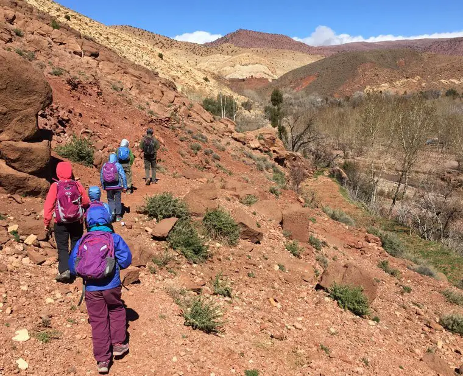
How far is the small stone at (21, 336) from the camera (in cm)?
348.2
